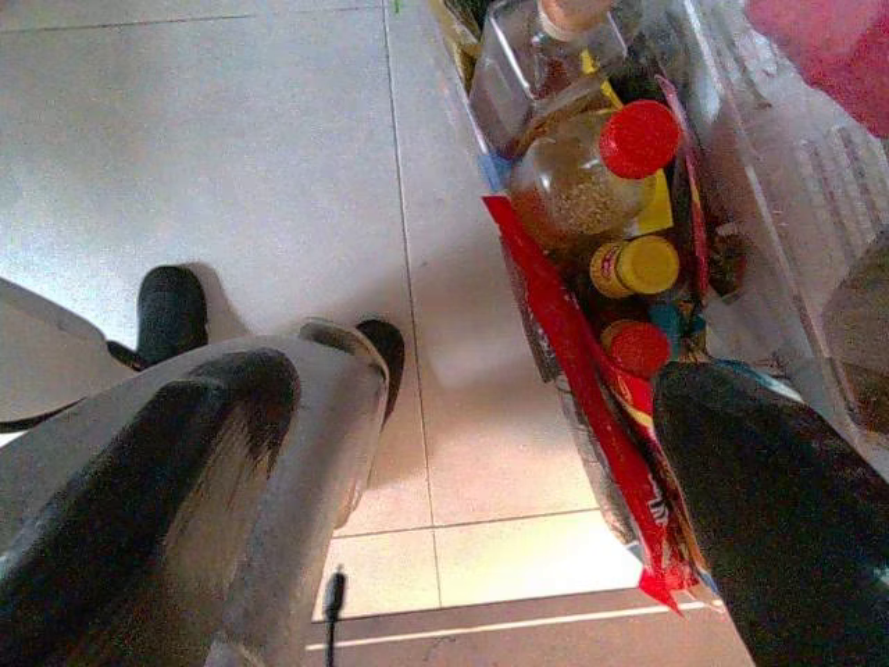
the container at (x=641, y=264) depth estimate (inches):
12
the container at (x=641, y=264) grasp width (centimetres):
3
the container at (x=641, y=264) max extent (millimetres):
54
